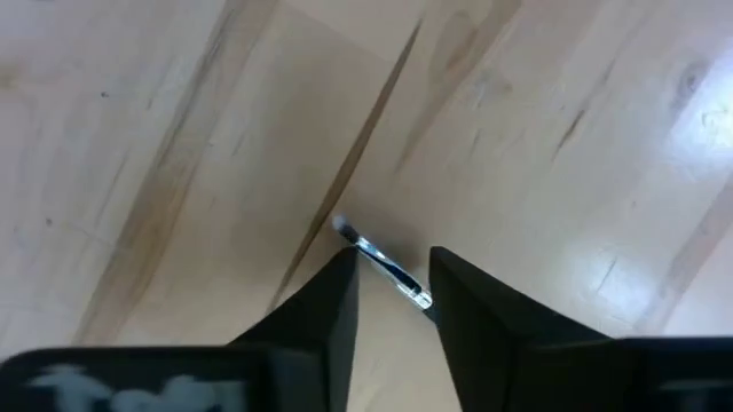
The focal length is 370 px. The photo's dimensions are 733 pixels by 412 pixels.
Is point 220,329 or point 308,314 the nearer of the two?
point 308,314

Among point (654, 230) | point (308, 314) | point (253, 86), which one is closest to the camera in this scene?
point (308, 314)

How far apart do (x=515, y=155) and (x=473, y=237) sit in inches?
1.02

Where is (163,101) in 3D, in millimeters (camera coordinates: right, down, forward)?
(-46, -23, 85)

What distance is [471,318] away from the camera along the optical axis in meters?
0.076

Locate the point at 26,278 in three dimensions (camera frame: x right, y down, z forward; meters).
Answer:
(-0.081, 0.018, 0.089)

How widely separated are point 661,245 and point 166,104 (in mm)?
150

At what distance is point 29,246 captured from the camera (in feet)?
0.286

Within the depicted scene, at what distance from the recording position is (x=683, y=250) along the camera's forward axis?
12.1 centimetres

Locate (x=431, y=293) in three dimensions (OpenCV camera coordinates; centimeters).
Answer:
(1.8, 2.5, 10.1)

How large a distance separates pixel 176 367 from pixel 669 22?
138 millimetres

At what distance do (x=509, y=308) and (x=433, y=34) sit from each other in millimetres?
66

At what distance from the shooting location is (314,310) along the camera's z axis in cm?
6.8

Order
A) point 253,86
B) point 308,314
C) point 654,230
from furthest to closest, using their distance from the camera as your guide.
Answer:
point 654,230, point 253,86, point 308,314

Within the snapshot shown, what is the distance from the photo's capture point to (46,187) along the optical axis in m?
0.085

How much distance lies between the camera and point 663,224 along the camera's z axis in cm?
11.8

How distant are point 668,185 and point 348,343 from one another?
0.109 metres

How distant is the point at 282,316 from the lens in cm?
6.6

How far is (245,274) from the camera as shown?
0.321 ft

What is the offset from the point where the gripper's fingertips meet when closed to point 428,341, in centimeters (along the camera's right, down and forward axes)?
(0.9, 2.4, 0.3)

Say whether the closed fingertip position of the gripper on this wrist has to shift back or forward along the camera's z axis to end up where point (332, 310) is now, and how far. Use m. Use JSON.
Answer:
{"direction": "back", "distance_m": 0.041}

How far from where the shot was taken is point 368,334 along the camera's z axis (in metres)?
0.108

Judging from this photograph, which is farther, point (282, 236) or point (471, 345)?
point (282, 236)

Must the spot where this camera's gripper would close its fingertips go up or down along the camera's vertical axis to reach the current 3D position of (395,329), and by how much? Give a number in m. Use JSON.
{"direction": "down", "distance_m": 0.019}

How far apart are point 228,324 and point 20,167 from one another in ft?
0.198

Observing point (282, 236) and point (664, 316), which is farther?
point (664, 316)

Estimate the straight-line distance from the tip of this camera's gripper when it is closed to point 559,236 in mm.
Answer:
49
